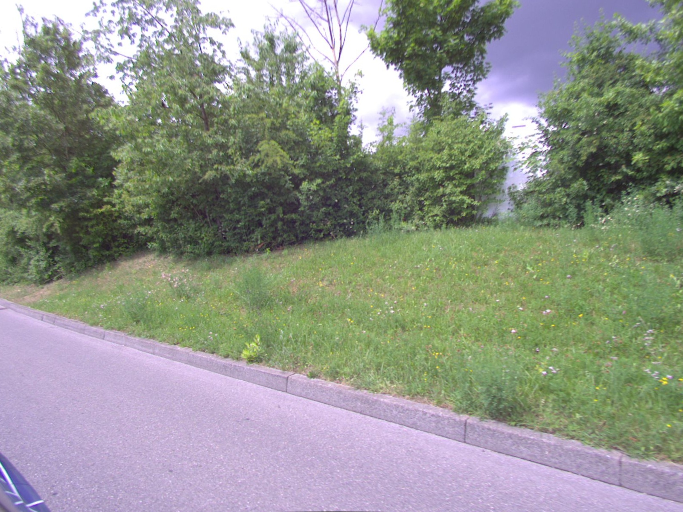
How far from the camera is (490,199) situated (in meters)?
10.7

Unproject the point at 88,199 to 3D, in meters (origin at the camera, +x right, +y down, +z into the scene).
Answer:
(-8.32, -1.79, 13.95)

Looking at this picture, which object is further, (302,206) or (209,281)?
(302,206)

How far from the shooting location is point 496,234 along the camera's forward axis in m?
8.56

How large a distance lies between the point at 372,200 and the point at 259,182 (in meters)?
2.96

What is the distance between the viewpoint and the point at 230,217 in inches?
422

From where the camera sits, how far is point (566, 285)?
5664mm

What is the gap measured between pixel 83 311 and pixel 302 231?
5.34m

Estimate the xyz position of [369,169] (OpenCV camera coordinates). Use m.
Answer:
(0.72, -2.16, 10.89)

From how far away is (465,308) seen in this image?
18.7ft

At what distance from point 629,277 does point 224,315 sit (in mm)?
5969

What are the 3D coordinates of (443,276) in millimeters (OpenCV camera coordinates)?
(1649, 317, 6876)

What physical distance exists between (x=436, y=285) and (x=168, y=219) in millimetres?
8431

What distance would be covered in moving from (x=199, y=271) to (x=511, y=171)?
815 centimetres

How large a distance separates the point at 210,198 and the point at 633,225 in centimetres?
891

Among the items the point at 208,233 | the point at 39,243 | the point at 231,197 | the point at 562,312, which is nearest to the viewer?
the point at 562,312

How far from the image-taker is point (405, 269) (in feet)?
24.9

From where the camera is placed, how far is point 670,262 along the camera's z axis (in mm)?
5421

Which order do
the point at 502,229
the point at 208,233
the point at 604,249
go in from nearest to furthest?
the point at 604,249 → the point at 502,229 → the point at 208,233

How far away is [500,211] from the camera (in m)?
10.8

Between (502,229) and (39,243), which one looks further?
(39,243)

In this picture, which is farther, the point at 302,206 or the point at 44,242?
the point at 44,242

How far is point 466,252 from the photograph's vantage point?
750cm
